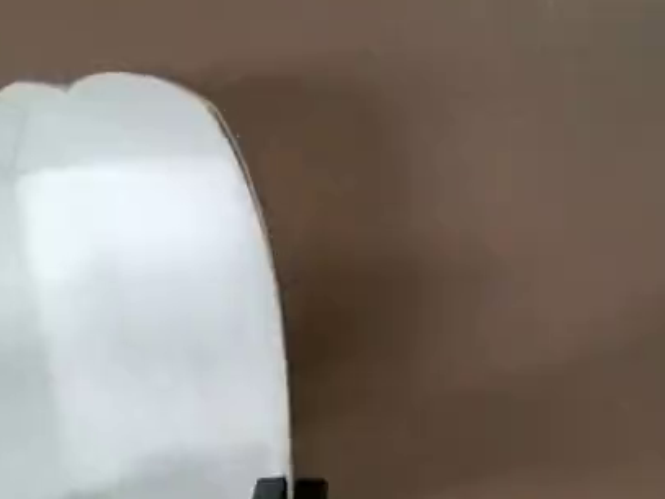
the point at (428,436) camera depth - 178 millimeters
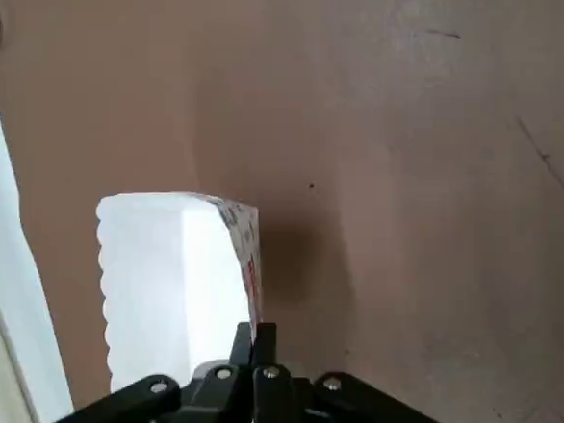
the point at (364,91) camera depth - 193 millimeters
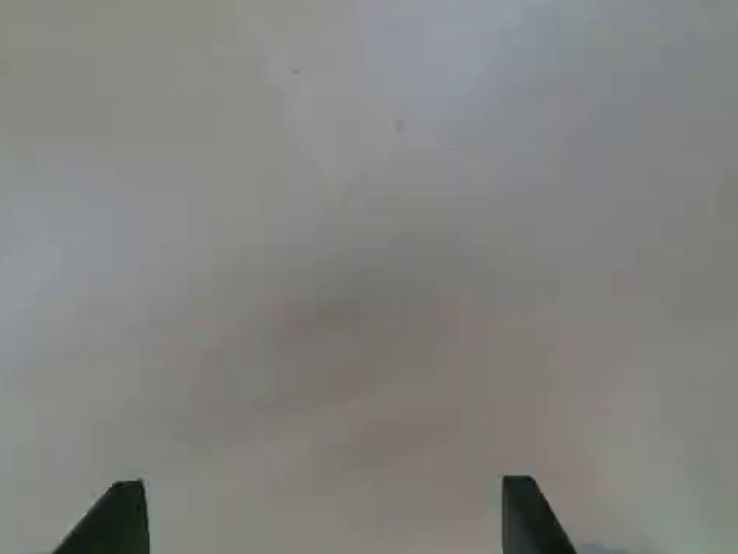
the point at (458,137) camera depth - 534 millimeters
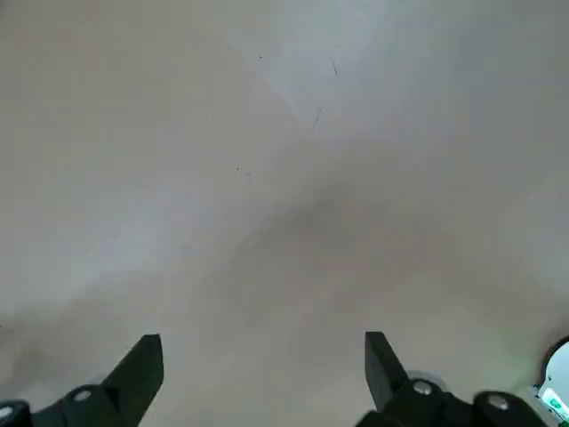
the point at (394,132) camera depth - 472 millimeters
